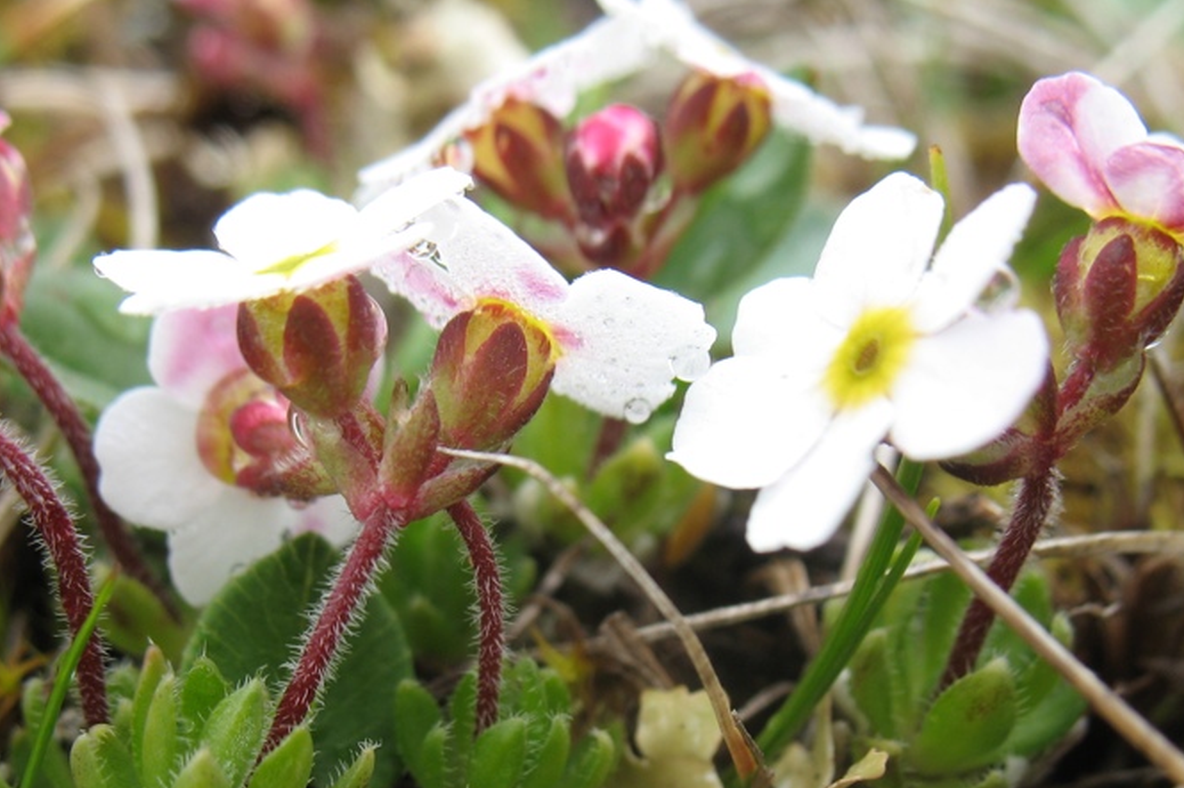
Q1. How far away does the hairy flower stalk at pixel (1113,281) sit from the point where this was shot?
A1. The camera sees the hairy flower stalk at pixel (1113,281) at a depth of 4.3 cm.

Q2. How far away from the viewer does the small white flower in background at pixel (864,361) sit?
A2. Judging by eye, the small white flower in background at pixel (864,361) is 4.2 cm from the camera.

Q3. Give me the range from the camera to the flower cluster at pixel (616,141).
A3. The distance from the camera to the flower cluster at pixel (616,141) is 5.4 cm.

Q4. Distance of the spot at pixel (212,431) from camera < 2.1 cm?
A4. No

Q5. Give me the range from the camera to the spot at pixel (161,454).
A5. The scene depth at the spot at pixel (161,454) is 5.0 cm.

